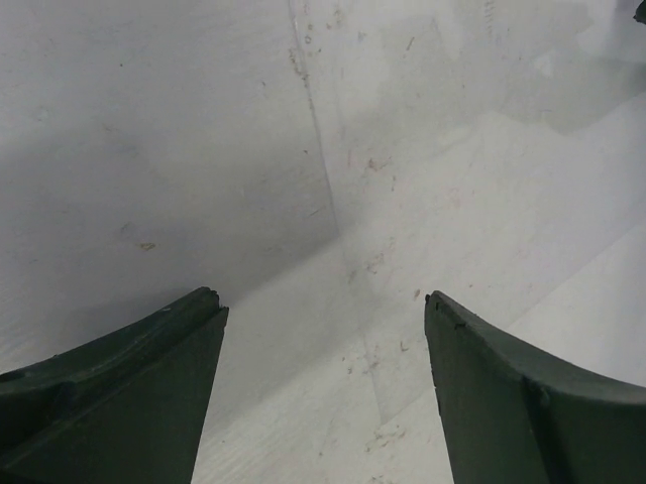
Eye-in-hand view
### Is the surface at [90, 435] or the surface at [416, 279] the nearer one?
the surface at [90, 435]

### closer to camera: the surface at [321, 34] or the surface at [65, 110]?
the surface at [65, 110]

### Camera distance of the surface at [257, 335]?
172 mm

